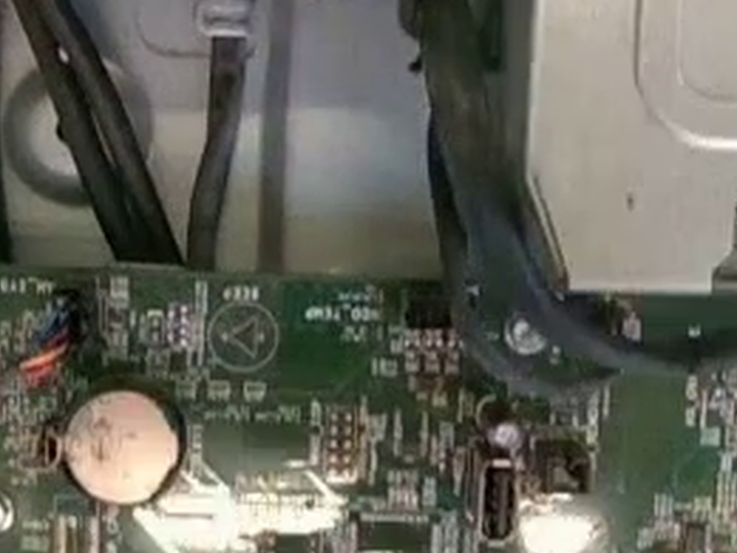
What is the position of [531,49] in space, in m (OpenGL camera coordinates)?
(0.017, 0.024, -0.117)

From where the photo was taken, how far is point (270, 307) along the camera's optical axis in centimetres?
20.2

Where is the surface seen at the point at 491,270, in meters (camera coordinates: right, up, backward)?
(0.015, 0.001, -0.139)

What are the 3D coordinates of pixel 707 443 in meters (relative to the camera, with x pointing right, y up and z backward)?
(0.062, -0.030, -0.208)

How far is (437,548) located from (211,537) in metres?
0.041

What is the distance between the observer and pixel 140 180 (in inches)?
8.20

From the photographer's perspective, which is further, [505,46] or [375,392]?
[375,392]

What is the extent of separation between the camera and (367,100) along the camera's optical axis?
0.212 m

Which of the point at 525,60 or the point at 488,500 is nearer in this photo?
the point at 525,60

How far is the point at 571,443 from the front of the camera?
0.206m

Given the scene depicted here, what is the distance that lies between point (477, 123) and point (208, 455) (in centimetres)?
10.0

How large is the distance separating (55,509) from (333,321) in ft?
0.198

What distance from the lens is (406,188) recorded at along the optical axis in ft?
0.701

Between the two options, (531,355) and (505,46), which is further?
(531,355)

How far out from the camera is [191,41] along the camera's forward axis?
212 millimetres

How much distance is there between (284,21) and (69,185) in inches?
2.02

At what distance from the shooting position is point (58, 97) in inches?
8.01

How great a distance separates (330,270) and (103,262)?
0.143 feet

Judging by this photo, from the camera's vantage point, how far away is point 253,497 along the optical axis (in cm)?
20.5

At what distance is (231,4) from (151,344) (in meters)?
0.064

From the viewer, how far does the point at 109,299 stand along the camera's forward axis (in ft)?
0.657
